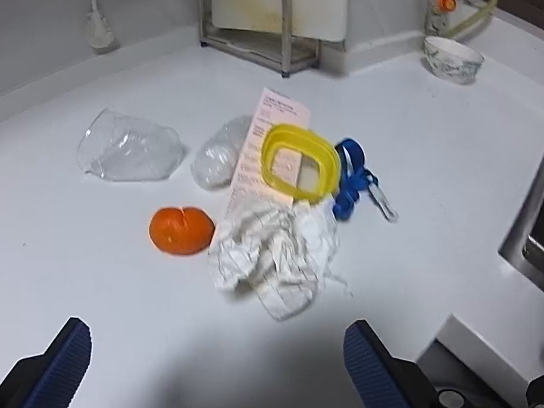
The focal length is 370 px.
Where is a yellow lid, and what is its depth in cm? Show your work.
Pixel: (282, 136)
Opposite edges: (263, 145), (338, 183)
Size in pixels = sqrt((338 - 263)^2 + (183 - 145)^2) = 84 px
True size ≈ 7.4 cm
Depth = focal length * true size / size in pixels = 370 * 7.4 / 84 = 32.6 cm
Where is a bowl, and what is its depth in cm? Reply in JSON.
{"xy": [457, 64], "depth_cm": 47.0}
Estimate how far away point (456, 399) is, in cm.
6.7
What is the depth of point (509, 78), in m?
0.507
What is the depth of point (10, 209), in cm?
33.8
